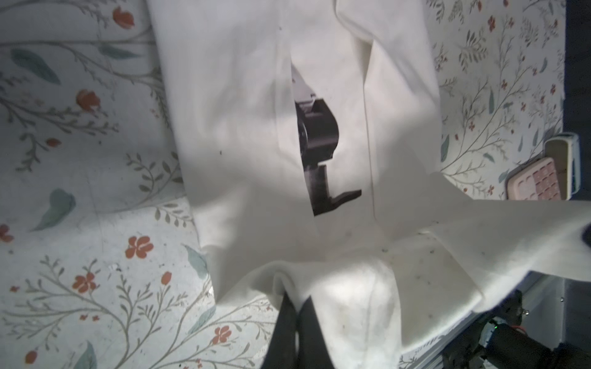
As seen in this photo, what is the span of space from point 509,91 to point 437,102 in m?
0.167

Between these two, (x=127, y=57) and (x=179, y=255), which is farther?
(x=179, y=255)

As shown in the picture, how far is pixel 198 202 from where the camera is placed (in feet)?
0.503

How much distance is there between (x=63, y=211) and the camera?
5.05 inches

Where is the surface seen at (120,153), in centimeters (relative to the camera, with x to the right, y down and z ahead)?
(-11.5, -1.9, 13.6)

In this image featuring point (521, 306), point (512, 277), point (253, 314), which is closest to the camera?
point (512, 277)

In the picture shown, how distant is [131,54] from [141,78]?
0.54 inches

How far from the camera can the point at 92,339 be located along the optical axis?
0.462 ft

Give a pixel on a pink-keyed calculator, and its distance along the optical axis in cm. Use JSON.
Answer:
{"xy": [537, 178], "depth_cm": 32.6}

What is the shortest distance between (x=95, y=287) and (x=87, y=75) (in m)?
0.127

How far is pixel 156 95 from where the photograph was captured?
0.458ft

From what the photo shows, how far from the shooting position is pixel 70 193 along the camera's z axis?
0.422 ft

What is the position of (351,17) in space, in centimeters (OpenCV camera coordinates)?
(4.9, -14.0, 18.6)

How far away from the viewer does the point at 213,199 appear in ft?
0.514

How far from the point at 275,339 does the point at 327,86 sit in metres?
0.178

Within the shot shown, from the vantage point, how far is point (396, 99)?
208 mm

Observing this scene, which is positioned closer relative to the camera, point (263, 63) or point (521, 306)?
point (263, 63)

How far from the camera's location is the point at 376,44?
191mm
